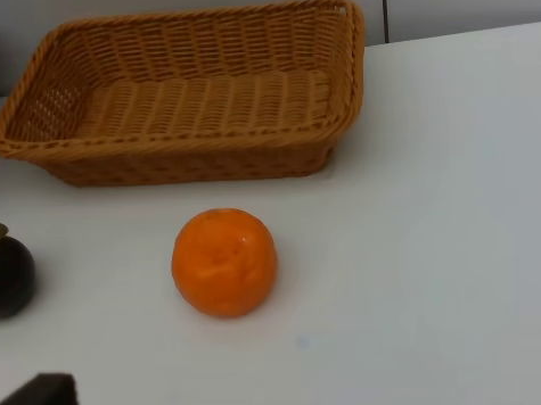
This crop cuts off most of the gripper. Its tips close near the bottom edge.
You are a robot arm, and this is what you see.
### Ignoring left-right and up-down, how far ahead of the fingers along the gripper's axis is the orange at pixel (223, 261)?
30.4 cm along the approach axis.

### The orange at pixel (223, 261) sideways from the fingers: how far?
Should be 4.4 cm to the left.

